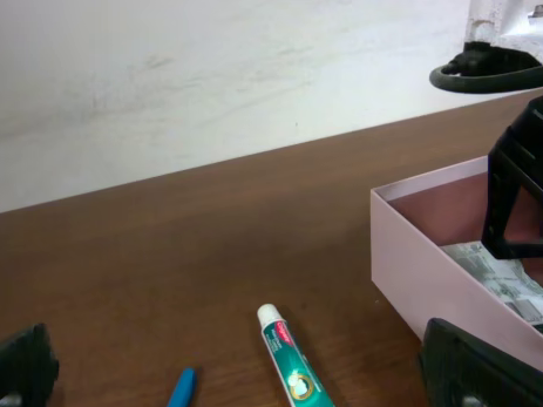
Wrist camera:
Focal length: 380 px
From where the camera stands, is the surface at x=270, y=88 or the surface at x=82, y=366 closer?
the surface at x=82, y=366

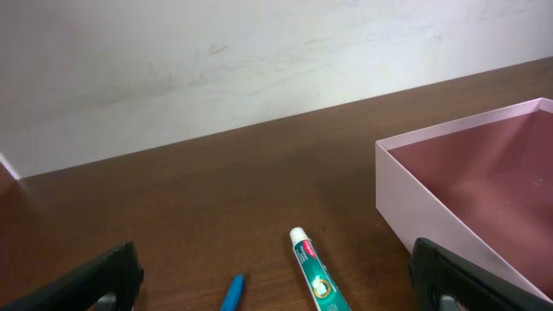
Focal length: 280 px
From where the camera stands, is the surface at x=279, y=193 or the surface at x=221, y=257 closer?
the surface at x=221, y=257

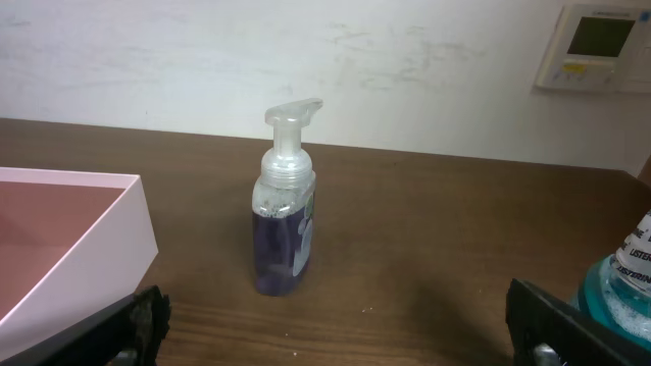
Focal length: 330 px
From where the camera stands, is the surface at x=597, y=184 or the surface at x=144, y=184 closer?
the surface at x=144, y=184

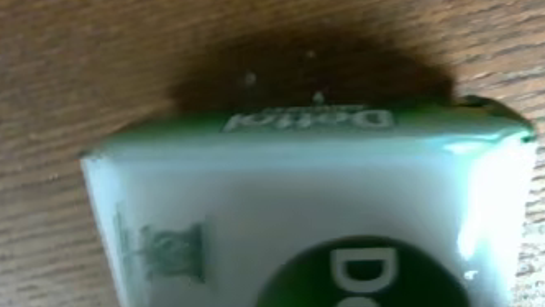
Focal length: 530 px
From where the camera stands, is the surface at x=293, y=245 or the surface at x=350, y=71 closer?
the surface at x=293, y=245

